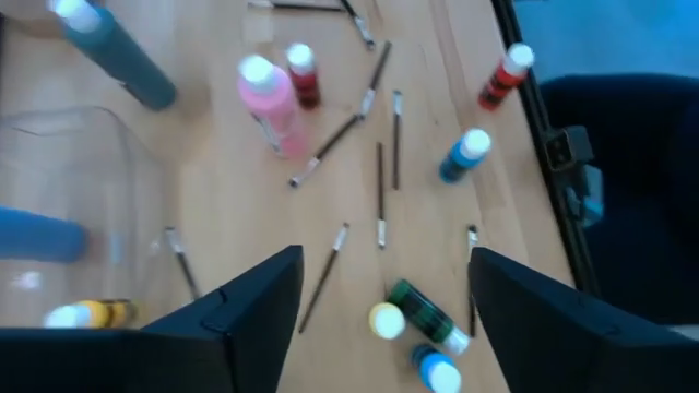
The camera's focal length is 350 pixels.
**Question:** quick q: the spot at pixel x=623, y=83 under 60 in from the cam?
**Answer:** yes

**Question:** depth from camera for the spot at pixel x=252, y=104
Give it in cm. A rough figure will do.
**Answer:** Depth: 33 cm.

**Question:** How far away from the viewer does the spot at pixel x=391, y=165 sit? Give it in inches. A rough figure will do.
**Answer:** 18 in or so.

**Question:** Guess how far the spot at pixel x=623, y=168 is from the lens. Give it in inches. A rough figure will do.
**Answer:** 26 in from the camera.

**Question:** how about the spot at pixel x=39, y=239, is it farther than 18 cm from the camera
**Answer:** yes

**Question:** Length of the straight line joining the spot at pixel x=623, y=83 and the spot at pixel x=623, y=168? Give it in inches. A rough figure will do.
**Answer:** About 7 in apart.

